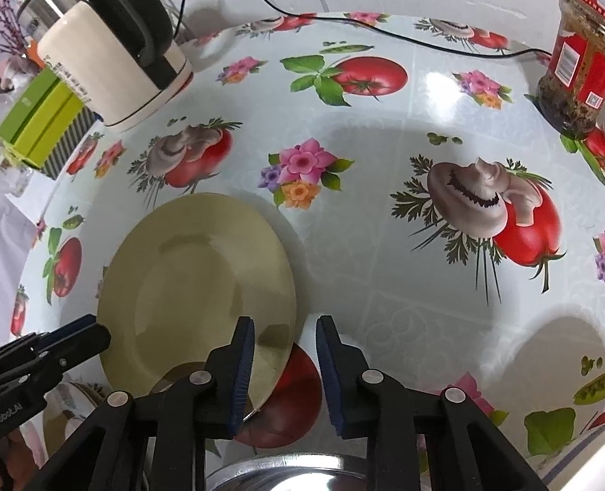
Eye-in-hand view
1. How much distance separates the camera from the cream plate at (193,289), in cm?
About 15.4 centimeters
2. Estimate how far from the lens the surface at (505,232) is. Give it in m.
About 0.131 meters
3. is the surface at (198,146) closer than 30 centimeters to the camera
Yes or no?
Yes
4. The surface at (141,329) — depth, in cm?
About 15.3 centimeters
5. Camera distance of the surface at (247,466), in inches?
About 3.3 inches
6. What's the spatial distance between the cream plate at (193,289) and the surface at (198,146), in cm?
About 13.0 centimeters
